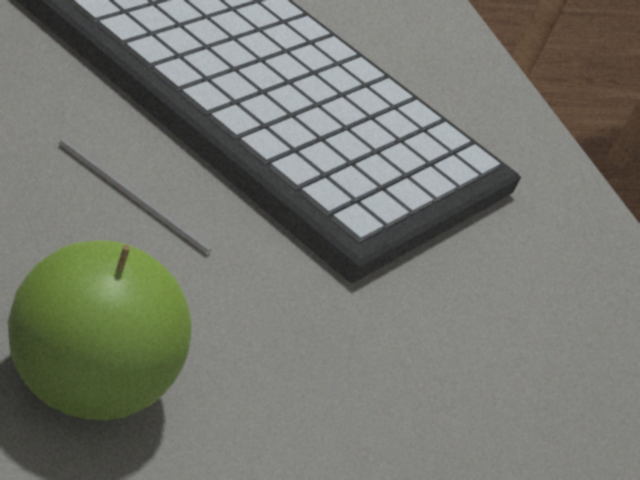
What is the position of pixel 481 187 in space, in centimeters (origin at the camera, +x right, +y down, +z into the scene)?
(7.6, -2.5, 66.4)

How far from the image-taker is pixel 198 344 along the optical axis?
0.544 metres

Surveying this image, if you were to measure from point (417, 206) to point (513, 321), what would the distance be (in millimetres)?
66

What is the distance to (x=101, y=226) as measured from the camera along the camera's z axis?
577mm

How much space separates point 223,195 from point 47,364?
6.77 inches

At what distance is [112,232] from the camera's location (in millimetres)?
577

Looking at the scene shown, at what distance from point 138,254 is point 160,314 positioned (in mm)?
26

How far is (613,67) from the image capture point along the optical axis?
2230 millimetres

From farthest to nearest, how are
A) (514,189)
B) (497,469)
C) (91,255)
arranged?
1. (514,189)
2. (497,469)
3. (91,255)

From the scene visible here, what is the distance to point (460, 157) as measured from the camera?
672 millimetres

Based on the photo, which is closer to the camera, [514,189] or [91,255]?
[91,255]

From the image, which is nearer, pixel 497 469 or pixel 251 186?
pixel 497 469

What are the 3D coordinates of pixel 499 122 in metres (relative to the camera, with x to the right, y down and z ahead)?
(0.094, -0.062, 0.741)

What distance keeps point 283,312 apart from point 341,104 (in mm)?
139

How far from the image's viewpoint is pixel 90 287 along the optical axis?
46.5 cm

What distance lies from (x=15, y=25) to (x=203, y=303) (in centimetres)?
18.9

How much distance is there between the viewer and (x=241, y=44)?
686 mm

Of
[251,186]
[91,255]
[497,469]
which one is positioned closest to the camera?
[91,255]

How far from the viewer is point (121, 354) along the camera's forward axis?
0.463 metres

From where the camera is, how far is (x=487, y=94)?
0.759 meters

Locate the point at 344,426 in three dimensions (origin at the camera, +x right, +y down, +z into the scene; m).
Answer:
(0.009, 0.071, 0.536)

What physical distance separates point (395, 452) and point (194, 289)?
10.5cm
